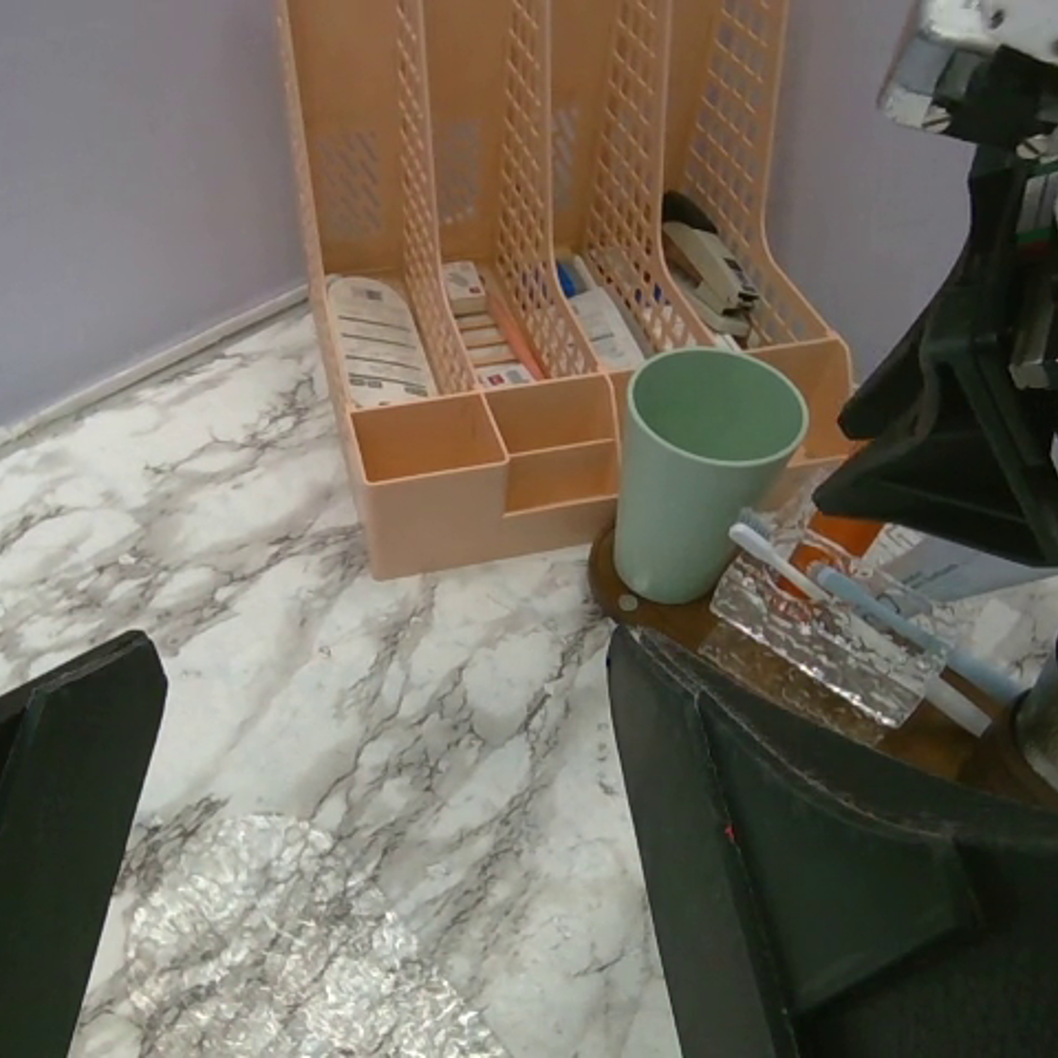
What's farther from the viewpoint: the mint green cup or the peach organizer?
The peach organizer.
Would you mind estimating how wide the mint green cup is?
Approx. 2.8 in.
Okay, and how long is the mint green cup?
Approx. 5.2 in.
Estimate the true distance between the peach organizer at (x=497, y=133) and the mint green cup at (x=717, y=419).
Approx. 13.1 in.
